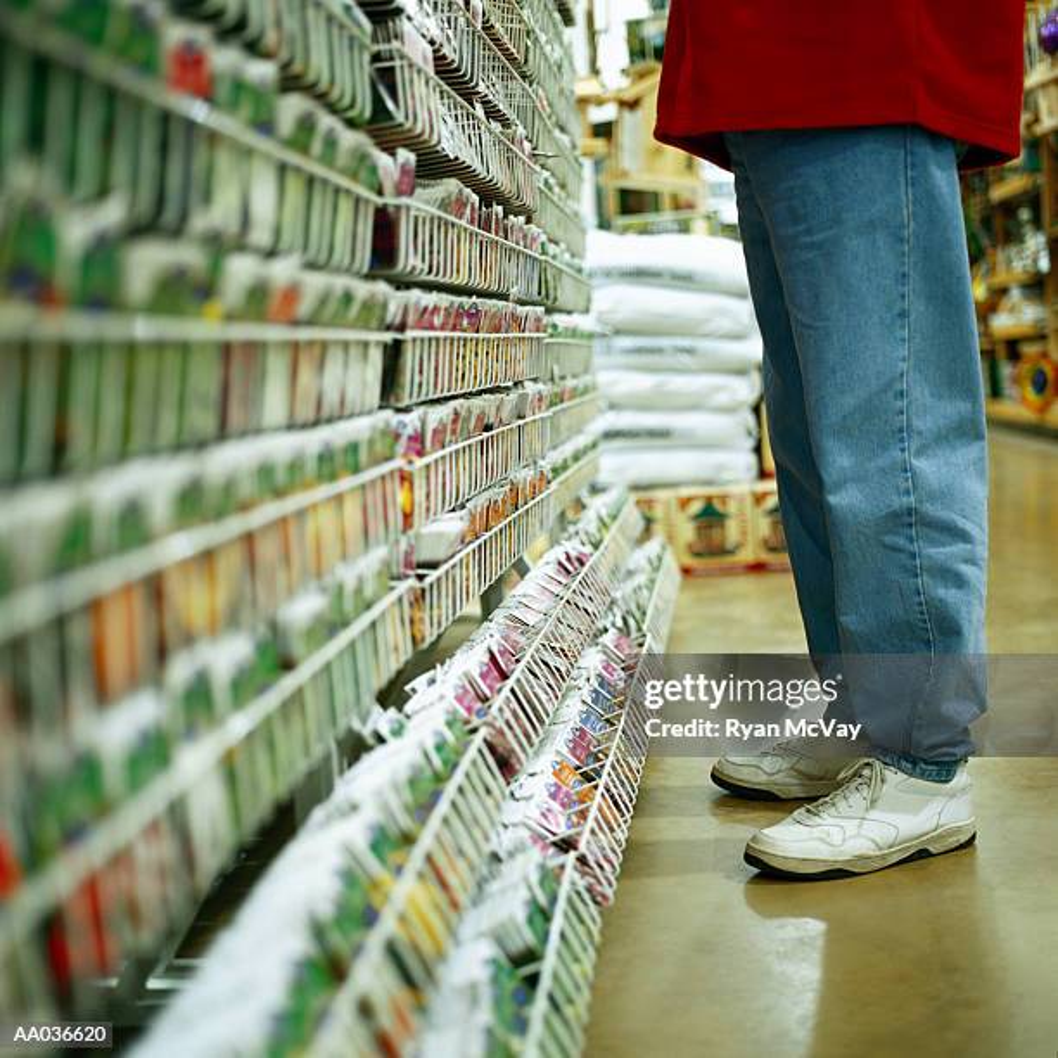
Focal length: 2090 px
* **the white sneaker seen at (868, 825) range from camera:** 268 centimetres.
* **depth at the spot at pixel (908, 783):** 271 centimetres.
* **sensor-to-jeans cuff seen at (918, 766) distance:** 272 centimetres.
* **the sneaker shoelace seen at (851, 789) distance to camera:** 272 centimetres.
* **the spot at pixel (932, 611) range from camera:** 266 centimetres.
